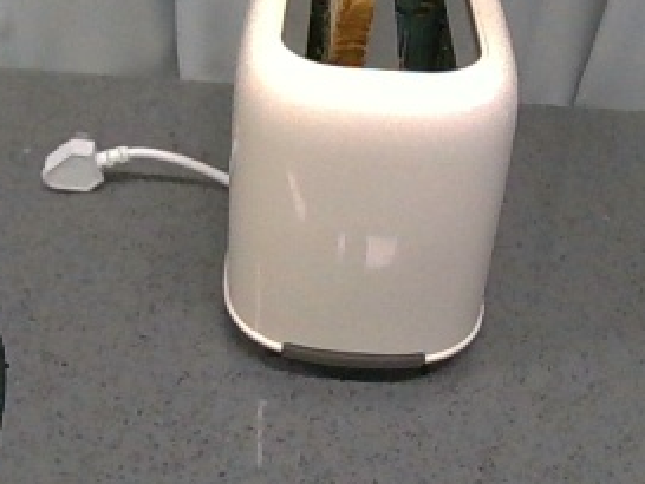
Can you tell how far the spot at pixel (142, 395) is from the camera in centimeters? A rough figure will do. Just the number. 46
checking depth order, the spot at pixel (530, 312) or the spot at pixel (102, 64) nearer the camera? spot at pixel (530, 312)
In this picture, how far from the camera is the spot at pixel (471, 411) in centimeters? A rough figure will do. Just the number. 47
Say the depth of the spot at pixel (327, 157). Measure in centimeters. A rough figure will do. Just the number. 40
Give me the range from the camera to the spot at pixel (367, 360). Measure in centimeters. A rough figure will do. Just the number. 47
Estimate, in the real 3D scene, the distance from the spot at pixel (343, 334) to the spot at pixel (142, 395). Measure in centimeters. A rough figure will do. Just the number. 10
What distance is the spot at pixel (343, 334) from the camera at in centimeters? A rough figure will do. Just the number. 46
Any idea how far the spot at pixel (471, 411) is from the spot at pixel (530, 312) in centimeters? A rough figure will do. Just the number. 9
